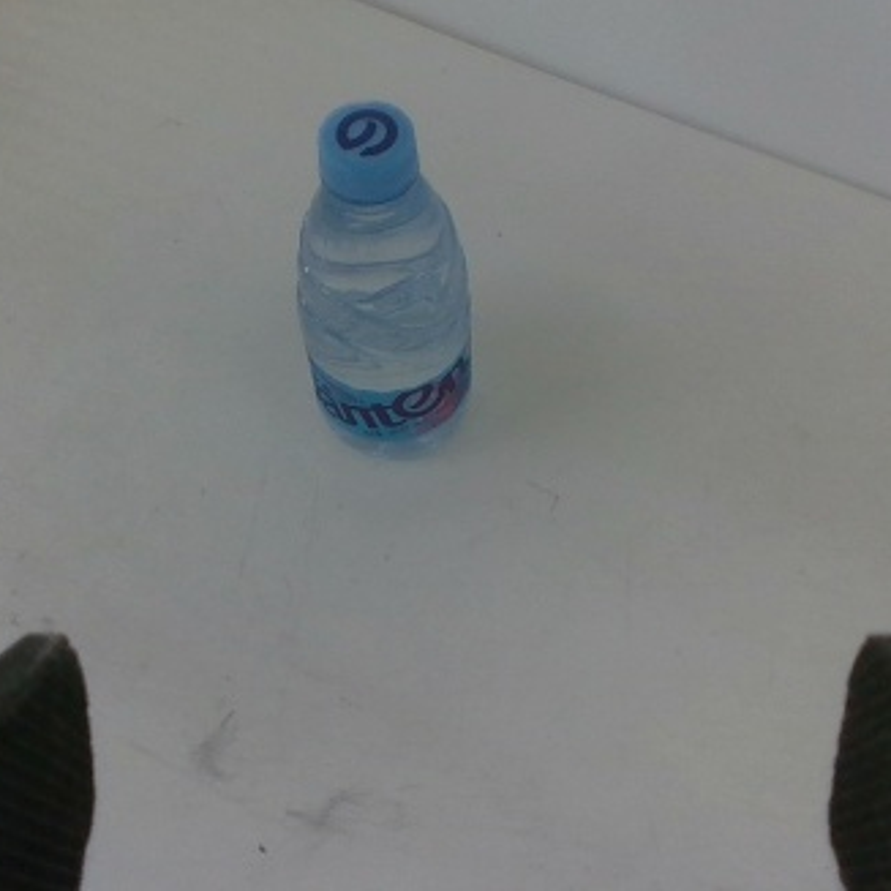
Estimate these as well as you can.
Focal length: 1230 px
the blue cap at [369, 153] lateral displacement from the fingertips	Left 0.6 in.
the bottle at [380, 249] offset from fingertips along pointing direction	11.4 in.
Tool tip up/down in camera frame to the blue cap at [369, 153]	Up.
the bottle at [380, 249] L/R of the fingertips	Left.
